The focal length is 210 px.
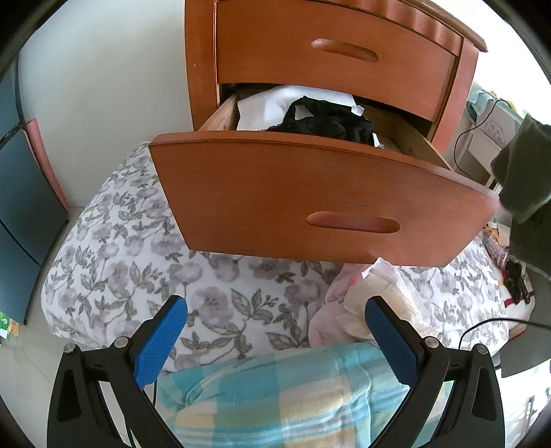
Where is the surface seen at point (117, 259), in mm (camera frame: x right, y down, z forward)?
(-338, 48, 360)

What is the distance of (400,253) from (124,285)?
46.6 cm

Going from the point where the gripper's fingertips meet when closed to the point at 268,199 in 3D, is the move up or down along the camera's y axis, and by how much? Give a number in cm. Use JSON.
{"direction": "up", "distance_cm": 6.7}

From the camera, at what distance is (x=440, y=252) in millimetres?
223

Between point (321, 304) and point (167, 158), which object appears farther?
point (321, 304)

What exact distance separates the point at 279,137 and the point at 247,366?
0.750 ft

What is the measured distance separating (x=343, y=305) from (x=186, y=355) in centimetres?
24.9

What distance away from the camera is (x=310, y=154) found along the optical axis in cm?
14.2

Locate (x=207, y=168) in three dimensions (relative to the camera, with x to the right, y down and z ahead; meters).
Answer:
(-0.053, -0.054, 0.156)

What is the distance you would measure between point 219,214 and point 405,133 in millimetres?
404

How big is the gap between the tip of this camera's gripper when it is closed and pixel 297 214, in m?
0.084

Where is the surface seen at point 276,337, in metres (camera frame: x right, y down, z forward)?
(0.003, 0.156, 0.302)

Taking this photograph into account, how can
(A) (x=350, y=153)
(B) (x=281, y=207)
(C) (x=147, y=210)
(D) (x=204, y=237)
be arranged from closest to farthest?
1. (A) (x=350, y=153)
2. (B) (x=281, y=207)
3. (D) (x=204, y=237)
4. (C) (x=147, y=210)

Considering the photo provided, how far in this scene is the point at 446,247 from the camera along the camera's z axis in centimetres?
21.3

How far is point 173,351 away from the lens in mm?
271

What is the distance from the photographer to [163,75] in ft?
1.634

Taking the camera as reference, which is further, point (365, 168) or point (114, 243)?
point (114, 243)

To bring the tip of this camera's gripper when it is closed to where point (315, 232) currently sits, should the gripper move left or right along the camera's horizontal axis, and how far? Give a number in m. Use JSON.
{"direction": "right", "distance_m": 0.041}

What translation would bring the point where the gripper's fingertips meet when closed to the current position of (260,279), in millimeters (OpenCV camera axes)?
(-25, 39, 232)

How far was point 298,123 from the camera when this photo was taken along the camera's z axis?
25.1 cm

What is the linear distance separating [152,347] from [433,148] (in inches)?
16.57

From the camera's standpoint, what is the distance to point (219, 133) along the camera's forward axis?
14.1 cm

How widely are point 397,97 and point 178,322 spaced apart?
1.295 ft

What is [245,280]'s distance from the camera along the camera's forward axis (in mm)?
360

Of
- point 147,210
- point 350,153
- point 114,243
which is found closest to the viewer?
point 350,153

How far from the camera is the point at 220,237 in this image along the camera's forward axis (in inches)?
8.87

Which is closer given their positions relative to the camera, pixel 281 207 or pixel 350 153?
pixel 350 153
